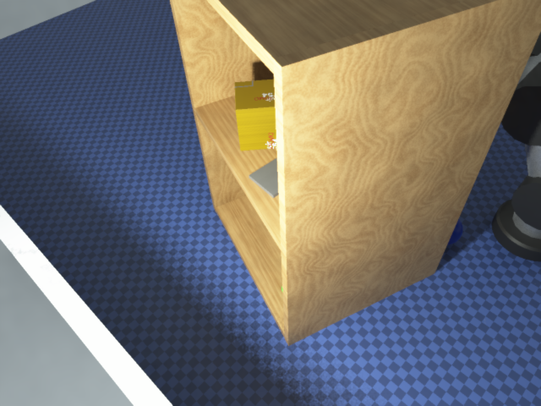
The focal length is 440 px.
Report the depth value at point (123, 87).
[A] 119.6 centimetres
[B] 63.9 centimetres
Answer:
A
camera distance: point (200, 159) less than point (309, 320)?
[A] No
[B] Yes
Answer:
A
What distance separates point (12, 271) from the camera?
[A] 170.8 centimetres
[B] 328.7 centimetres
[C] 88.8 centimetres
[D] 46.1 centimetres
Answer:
A
